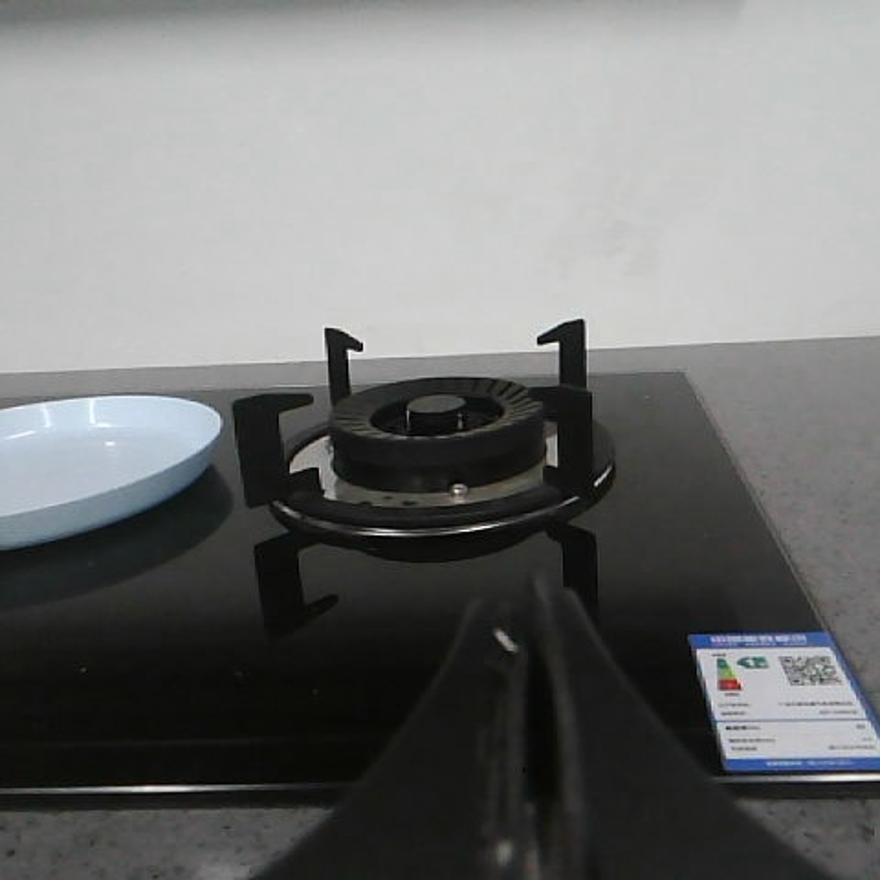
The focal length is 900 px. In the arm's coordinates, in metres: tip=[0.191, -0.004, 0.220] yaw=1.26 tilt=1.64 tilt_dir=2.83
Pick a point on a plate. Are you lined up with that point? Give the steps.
Plate: at (39, 472)
Where the gripper would land, going straight down: below the image
Offset right in the image ≈ -0.263 m
Offset up in the image ≈ 0.350 m
Image right, in the arm's axes = (cos(yaw), sin(yaw)) = (cos(1.26), sin(1.26)) = (0.306, 0.952)
Image up, in the arm's axes = (-sin(yaw), cos(yaw)) = (-0.952, 0.306)
Move = offset right × image right + offset up × image up = -0.263 × (0.306, 0.952) + 0.350 × (-0.952, 0.306) = (-0.414, -0.143) m
Goal = tip + move = (0.191, -0.004) + (-0.414, -0.143) = (-0.223, -0.147) m
Distance to move = √((-0.414)² + (-0.143)²) = 0.438 m
Lined up (within 0.02 m)? 0.438 ≥ 0.02, so no
